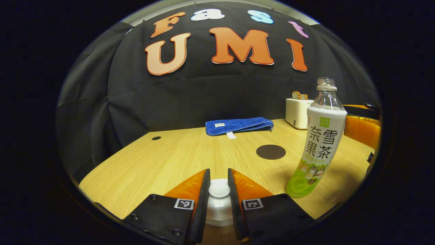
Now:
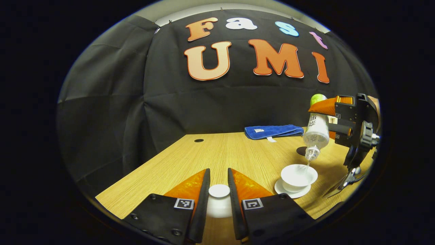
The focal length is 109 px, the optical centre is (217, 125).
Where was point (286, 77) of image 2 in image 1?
[251, 65]
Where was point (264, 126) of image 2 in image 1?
[227, 119]
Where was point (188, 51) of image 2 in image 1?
[148, 48]
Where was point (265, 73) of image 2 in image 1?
[225, 61]
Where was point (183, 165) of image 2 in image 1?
[129, 165]
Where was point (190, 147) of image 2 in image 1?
[145, 146]
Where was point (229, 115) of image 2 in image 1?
[187, 109]
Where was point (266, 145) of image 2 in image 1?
[222, 142]
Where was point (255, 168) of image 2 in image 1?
[193, 171]
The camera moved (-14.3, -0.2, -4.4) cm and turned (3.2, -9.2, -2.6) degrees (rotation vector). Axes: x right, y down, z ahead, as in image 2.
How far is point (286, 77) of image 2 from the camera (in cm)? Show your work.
Match in image 1: (251, 65)
Lens distortion: too large to triangulate
Depth by eye ≈ 50.7 cm
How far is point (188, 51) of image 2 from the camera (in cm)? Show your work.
Match in image 1: (148, 48)
Lens distortion: too large to triangulate
Depth by eye ≈ 54.3 cm
